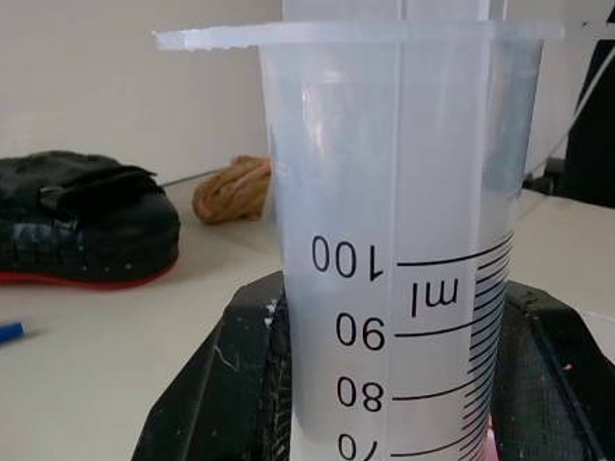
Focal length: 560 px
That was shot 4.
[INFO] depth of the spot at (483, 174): 0.069 m
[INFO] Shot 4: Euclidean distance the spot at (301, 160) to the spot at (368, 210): 0.011 m
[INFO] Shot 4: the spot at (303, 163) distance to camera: 0.072 m
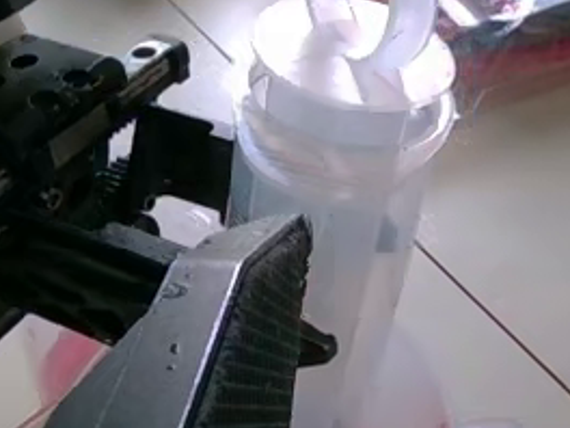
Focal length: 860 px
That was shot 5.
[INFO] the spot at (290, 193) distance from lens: 0.172 m
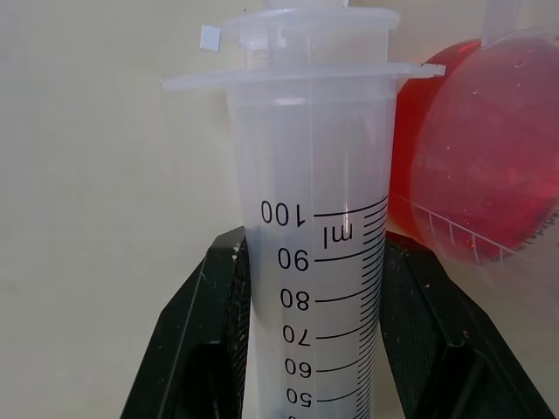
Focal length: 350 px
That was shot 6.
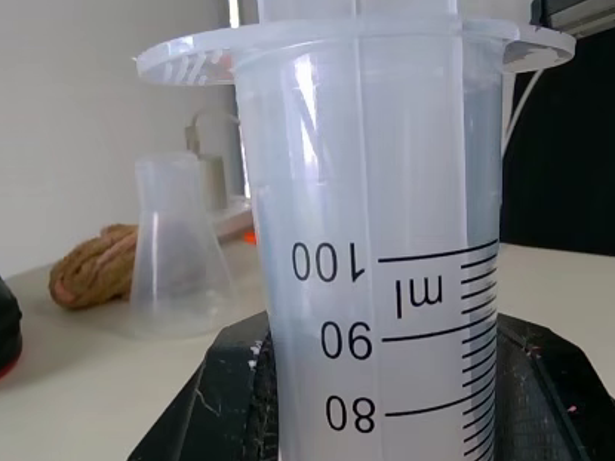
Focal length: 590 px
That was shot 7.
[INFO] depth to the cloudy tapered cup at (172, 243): 0.441 m
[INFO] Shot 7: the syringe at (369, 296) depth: 0.075 m
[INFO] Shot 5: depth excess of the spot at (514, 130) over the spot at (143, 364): 0.400 m
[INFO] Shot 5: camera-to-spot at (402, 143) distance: 0.159 m
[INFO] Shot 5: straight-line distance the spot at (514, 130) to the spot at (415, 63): 0.332 m
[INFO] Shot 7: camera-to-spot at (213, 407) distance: 0.070 m
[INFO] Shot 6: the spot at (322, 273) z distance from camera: 0.078 m
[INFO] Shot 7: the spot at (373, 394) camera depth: 0.077 m
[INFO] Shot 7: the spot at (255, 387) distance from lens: 0.074 m
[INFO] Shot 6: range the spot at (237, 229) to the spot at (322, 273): 0.028 m
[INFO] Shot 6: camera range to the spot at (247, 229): 0.085 m
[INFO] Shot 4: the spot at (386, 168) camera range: 0.067 m
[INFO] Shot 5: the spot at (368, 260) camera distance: 0.180 m
